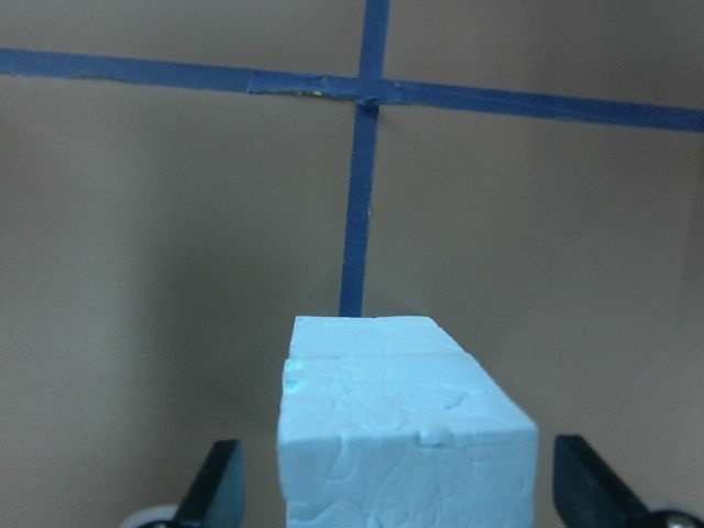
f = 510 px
Prompt: Checking: how far is the spot at pixel (223, 101) from my camera right now?
Response: 21.3 cm

Prompt: Checking: how far is the spot at pixel (58, 110) from my camera right now?
Response: 21.0 cm

Prompt: Checking: how far is the spot at pixel (375, 485) from my camera right now?
Response: 11.9 cm

Prompt: Checking: how far is the spot at pixel (396, 95) from my camera right now?
Response: 21.7 cm

Prompt: Checking: how far is the spot at pixel (674, 212) from my camera right now?
Response: 23.1 cm

